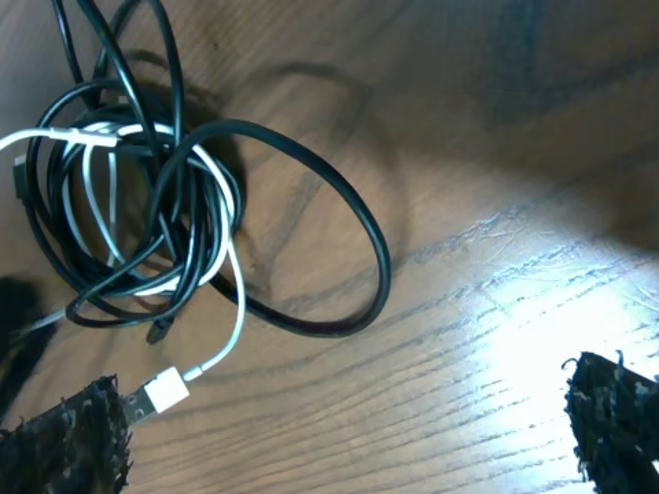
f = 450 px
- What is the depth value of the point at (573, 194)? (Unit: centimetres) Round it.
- About 14 centimetres
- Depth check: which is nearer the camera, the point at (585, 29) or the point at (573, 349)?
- The point at (585, 29)
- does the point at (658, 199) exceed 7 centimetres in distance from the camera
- Yes
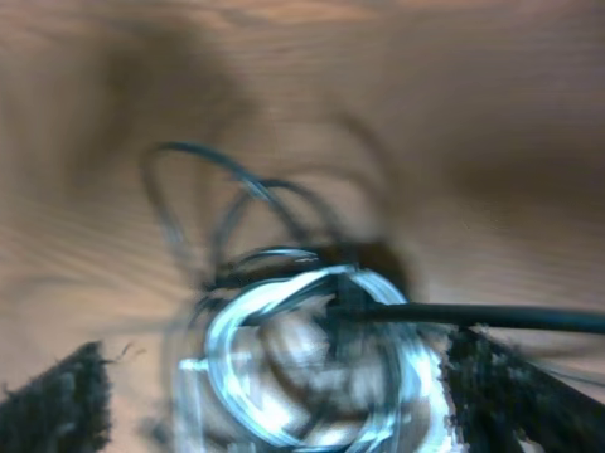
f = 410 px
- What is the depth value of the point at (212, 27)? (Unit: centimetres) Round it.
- About 26 centimetres
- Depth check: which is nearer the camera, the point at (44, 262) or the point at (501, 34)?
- The point at (501, 34)
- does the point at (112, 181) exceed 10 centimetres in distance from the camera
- Yes
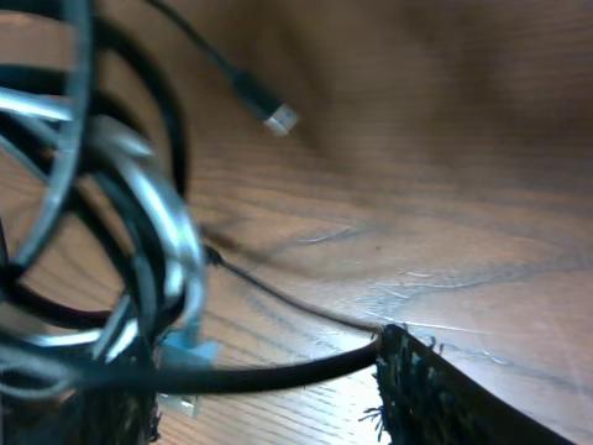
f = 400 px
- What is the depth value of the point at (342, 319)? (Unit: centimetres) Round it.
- About 24 centimetres
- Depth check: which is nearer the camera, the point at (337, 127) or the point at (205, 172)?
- The point at (337, 127)
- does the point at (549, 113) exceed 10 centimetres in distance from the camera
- Yes
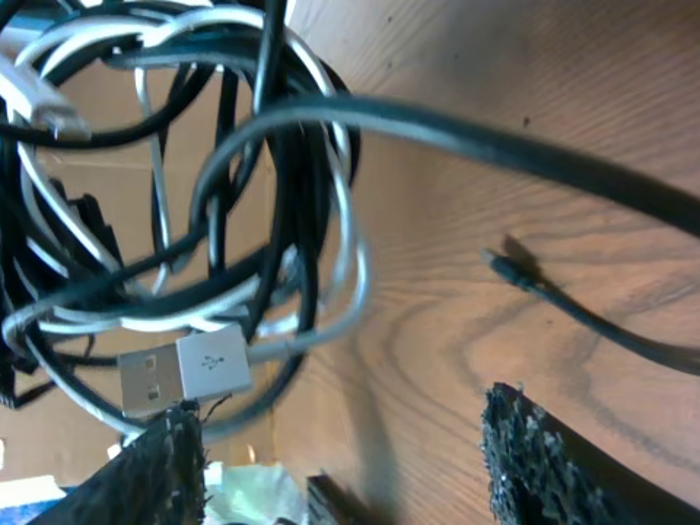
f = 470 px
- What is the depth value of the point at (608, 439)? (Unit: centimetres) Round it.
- About 20 centimetres
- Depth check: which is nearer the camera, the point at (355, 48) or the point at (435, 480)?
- The point at (435, 480)
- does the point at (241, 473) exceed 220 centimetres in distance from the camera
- No
